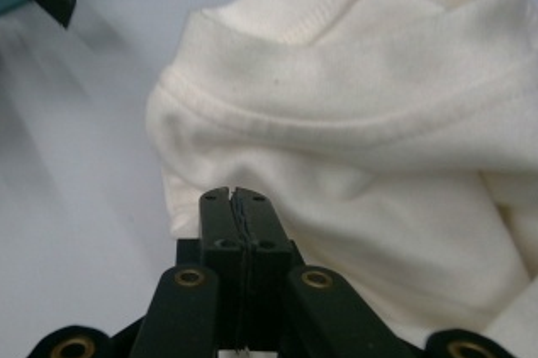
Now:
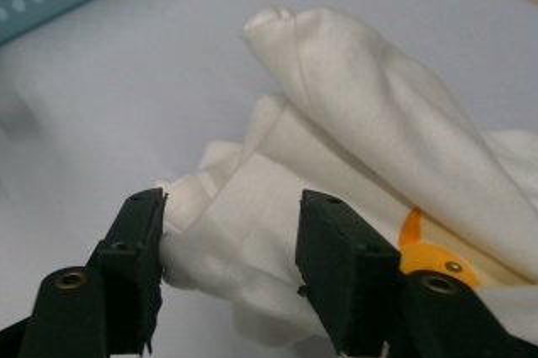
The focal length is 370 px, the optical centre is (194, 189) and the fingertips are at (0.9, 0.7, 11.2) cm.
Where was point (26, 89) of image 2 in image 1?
[107, 10]
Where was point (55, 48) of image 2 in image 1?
out of view
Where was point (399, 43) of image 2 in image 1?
out of view
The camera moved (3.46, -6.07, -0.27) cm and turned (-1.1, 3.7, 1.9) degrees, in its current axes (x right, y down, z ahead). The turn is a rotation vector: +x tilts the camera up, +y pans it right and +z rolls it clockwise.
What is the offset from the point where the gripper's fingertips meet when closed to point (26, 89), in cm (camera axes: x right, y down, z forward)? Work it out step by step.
Match in image 1: (107, 10)
Lens distortion: small
With the camera's turn undone = (107, 10) rotated by (1.1, -3.7, -1.9) degrees = (74, 1)
Shift in y = 1 − 89 = -88 px
Pixels from centre = 1 − 189 = -188 px
Depth = (focal length × move down − pixels from centre × move ahead) ÷ shift = (370 × (-6.07) − (-188) × (-0.27)) ÷ (-88) = (-2245.9 − 50.76) ÷ (-88) = -2296.66 ÷ (-88) = 26.1 cm
Right of the camera ≈ -12.0 cm
Down from the camera ≈ -7.2 cm
Offset = (right, down, depth) − fingertips = (-12.0, -7.2, 26.1) − (0.9, 0.7, 11.2) = (-12.9, -7.9, 14.9) cm
Would the fingertips close on that exact spot? no
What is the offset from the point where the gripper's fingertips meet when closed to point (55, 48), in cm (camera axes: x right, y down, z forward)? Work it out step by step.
Match in image 1: out of view, so can't triangulate
Depth by eye ≈ 28.1 cm
Right of the camera ≈ -10.7 cm
Down from the camera ≈ -10.8 cm
Offset = (right, down, depth) − fingertips = (-10.7, -10.8, 28.1) − (0.9, 0.7, 11.2) = (-11.6, -11.5, 16.9) cm
Would the fingertips close on that exact spot? no
